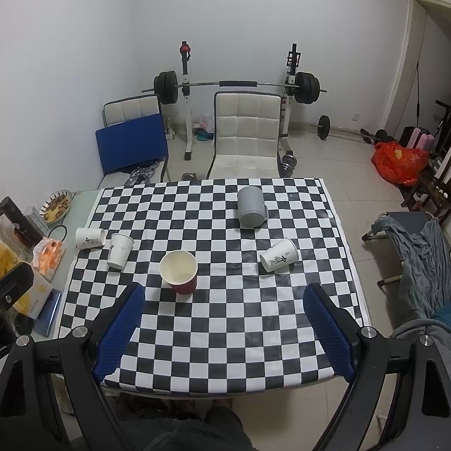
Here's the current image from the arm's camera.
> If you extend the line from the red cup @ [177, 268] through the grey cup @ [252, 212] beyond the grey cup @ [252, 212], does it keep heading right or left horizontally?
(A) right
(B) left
(A) right
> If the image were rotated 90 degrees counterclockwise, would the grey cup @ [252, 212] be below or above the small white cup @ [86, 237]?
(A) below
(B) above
(B) above
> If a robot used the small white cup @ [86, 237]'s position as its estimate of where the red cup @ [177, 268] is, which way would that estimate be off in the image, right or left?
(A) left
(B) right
(A) left
